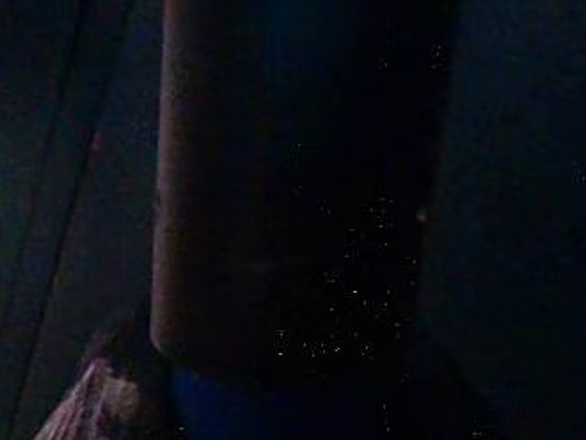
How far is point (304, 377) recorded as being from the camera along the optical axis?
61mm

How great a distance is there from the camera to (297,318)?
0.060m

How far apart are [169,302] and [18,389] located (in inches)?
16.08

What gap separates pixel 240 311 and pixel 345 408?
0.013 m

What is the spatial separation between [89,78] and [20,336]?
0.542 ft

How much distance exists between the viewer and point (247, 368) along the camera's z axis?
0.061 meters

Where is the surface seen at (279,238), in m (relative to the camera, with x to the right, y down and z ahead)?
(-0.001, 0.002, 0.058)

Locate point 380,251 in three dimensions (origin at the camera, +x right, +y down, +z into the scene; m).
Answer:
(0.007, 0.003, 0.060)

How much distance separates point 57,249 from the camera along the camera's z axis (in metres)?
0.385

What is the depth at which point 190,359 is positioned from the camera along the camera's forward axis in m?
0.062

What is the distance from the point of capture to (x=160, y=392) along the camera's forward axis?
63mm

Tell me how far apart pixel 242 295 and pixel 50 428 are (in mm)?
22

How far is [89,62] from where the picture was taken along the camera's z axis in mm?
345

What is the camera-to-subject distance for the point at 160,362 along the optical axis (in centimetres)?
6.4

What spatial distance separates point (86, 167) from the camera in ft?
1.198

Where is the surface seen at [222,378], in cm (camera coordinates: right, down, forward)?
(-0.6, 1.4, 6.2)

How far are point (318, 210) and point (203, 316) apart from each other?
1.4cm
